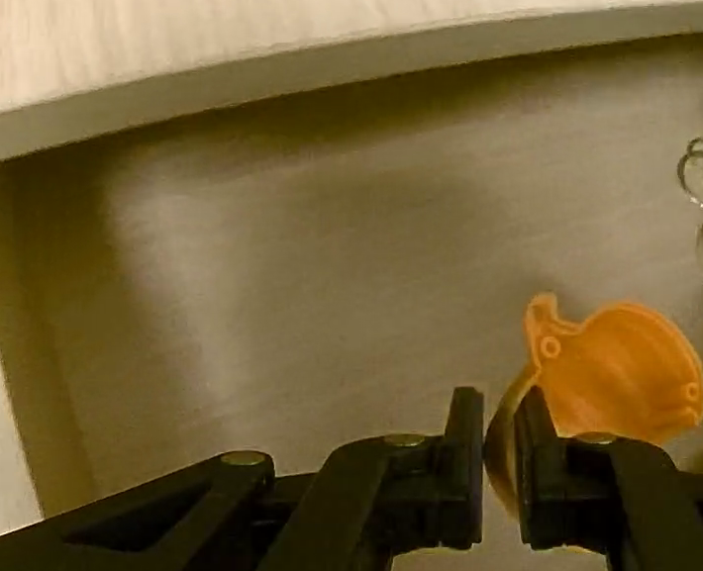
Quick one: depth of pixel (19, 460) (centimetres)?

12.5 cm

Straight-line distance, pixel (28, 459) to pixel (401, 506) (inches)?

3.0 in

